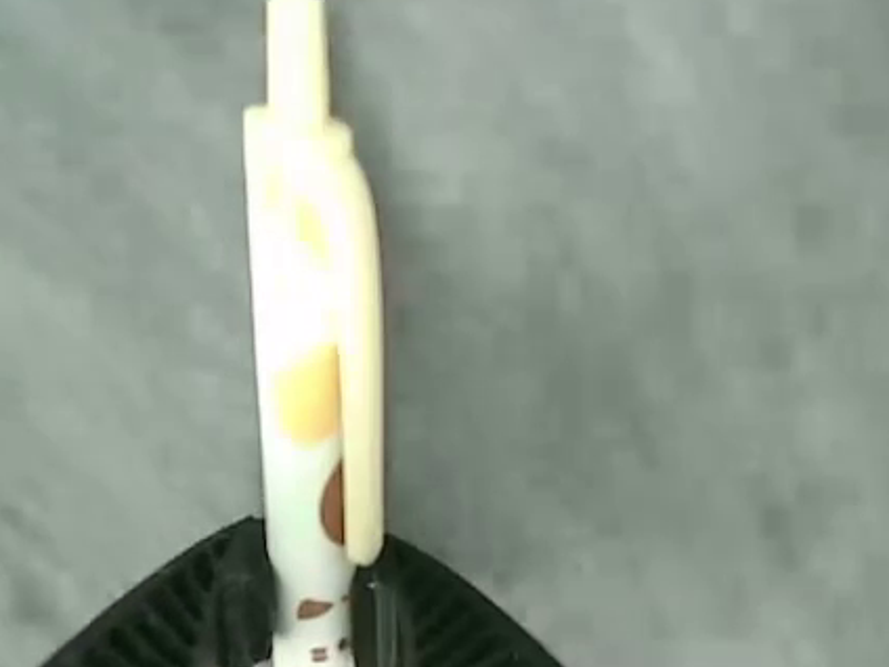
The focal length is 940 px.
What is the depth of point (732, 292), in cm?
10.8
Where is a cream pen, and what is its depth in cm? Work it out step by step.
Pixel: (305, 324)
Edges: (263, 453), (382, 447)
Apparent size = sqrt((382 - 263)^2 + (453 - 447)^2) = 119 px
Actual size: about 1.4 cm
Distance = focal length * actual size / apparent size = 940 * 1.4 / 119 = 11.1 cm
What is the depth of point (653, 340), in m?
0.11
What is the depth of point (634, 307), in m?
0.11
